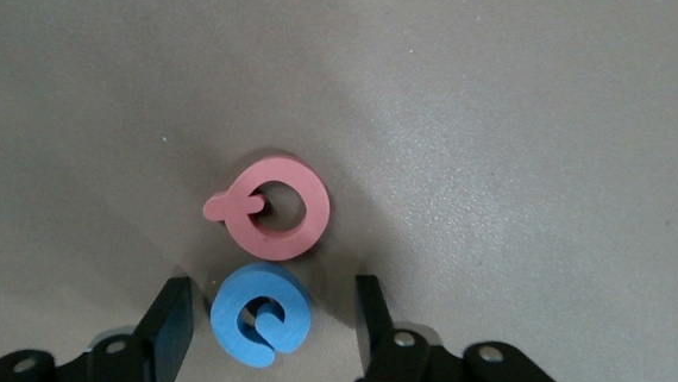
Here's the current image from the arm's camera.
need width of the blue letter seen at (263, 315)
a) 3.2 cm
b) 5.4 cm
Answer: a)
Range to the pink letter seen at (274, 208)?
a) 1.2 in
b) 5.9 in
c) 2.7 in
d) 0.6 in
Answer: b)
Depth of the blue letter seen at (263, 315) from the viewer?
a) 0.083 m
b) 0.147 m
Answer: b)
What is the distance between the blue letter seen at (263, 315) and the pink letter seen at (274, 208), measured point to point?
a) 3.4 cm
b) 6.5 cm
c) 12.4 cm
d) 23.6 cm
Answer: a)
